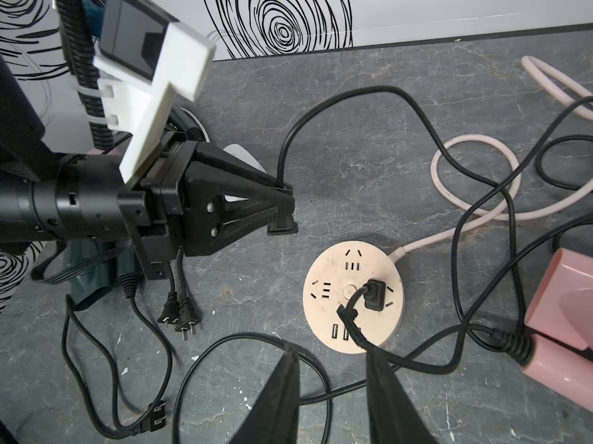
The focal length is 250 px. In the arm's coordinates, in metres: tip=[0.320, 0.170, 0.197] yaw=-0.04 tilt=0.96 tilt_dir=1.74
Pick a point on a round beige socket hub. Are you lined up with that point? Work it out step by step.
Round beige socket hub: pixel (368, 261)
Where the gripper would land if lowered straight down: (383, 357)
Gap right in the image ≈ -0.004 m
Gap up in the image ≈ 0.087 m
Image right, in the arm's axes = (cos(yaw), sin(yaw)) = (cos(-0.04), sin(-0.04)) = (0.999, -0.040)
Image up, in the arm's axes = (-sin(yaw), cos(yaw)) = (0.040, 0.999)
Move = gap right * image right + gap up * image up = -0.004 * (0.999, -0.040) + 0.087 * (0.040, 0.999) = (-0.001, 0.087) m
Goal = tip + move = (0.320, 0.170) + (-0.001, 0.087) = (0.319, 0.257) m
Length of the move = sqrt((-0.001)^2 + 0.087^2) = 0.087 m
Lined up (within 0.02 m)? 0.087 >= 0.02, so no
